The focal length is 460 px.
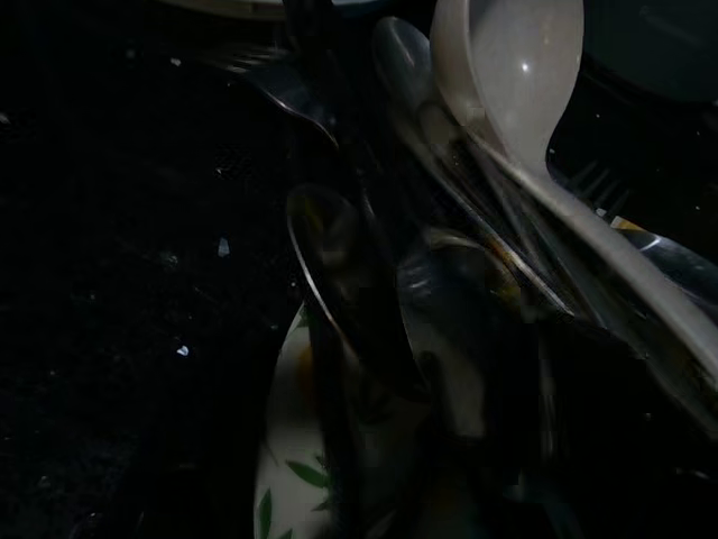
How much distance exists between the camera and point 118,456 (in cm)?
7.9

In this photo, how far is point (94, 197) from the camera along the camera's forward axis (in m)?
0.14

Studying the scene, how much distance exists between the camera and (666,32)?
22.6cm

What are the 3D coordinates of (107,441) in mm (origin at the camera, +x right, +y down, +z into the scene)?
(-48, 32, 85)

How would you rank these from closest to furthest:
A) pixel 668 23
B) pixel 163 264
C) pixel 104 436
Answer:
1. pixel 104 436
2. pixel 163 264
3. pixel 668 23

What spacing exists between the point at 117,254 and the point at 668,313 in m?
0.14

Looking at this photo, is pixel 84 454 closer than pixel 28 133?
Yes

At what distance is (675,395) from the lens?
0.09 meters

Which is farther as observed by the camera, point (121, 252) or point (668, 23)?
point (668, 23)

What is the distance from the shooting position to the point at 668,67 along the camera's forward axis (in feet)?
0.78

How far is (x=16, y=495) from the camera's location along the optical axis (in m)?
0.10

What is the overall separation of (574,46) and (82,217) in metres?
0.19

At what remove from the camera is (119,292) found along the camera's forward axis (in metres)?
0.13

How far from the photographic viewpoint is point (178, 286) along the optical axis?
0.11 metres

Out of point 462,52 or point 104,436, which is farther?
point 462,52

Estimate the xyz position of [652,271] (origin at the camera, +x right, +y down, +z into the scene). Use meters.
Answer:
(0.065, 0.001, 0.102)

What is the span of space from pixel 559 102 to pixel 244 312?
0.14 meters

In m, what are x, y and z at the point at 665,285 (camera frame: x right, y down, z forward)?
(0.067, 0.004, 0.100)

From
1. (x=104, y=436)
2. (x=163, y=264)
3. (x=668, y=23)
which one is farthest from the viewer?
(x=668, y=23)

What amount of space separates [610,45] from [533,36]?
4.55 inches

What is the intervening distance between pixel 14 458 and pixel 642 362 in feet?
0.44

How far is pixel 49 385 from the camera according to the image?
0.11m
